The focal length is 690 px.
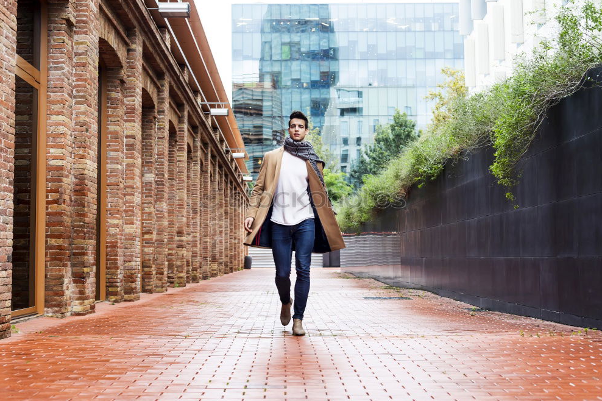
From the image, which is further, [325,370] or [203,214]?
[203,214]

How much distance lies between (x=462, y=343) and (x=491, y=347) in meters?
0.30

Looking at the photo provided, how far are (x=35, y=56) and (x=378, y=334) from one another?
4889 mm

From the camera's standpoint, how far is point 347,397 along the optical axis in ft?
11.8

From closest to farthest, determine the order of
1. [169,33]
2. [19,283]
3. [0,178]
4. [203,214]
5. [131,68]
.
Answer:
[0,178] < [19,283] < [131,68] < [169,33] < [203,214]

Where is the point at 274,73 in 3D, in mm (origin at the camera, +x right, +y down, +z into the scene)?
(-2394, -11476, 62171)

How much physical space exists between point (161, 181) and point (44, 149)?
6460mm

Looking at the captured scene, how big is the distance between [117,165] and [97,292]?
1.94m

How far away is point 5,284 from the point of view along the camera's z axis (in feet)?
19.6

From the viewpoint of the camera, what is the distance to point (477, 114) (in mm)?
9239

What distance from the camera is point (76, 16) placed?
837 centimetres

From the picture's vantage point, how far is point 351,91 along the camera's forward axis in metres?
62.6

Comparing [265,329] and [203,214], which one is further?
[203,214]

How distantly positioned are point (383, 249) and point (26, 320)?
13174 mm

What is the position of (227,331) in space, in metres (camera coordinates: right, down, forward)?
(-0.71, 1.26, 6.61)

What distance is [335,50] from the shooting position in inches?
2466

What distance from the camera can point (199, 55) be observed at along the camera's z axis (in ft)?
60.1

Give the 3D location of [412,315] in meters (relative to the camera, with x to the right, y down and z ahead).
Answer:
(1.35, 1.40, 8.32)

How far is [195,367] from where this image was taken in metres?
4.48

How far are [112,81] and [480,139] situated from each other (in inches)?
224

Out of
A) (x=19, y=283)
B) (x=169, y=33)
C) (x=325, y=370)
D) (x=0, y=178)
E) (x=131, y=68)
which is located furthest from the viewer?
(x=169, y=33)

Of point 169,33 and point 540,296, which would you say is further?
point 169,33

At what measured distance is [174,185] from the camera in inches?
644
